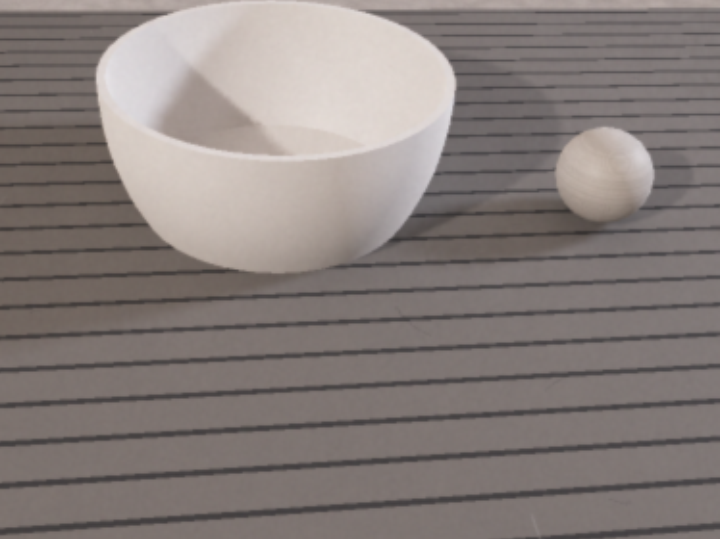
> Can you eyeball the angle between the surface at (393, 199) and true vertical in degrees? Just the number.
12
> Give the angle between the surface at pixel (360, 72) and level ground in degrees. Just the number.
79
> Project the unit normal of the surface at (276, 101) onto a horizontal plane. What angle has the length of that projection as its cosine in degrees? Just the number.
21
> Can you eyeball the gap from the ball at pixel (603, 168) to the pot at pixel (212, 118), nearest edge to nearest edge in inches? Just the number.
2.0
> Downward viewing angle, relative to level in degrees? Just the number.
37
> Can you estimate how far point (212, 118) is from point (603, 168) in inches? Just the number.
7.1
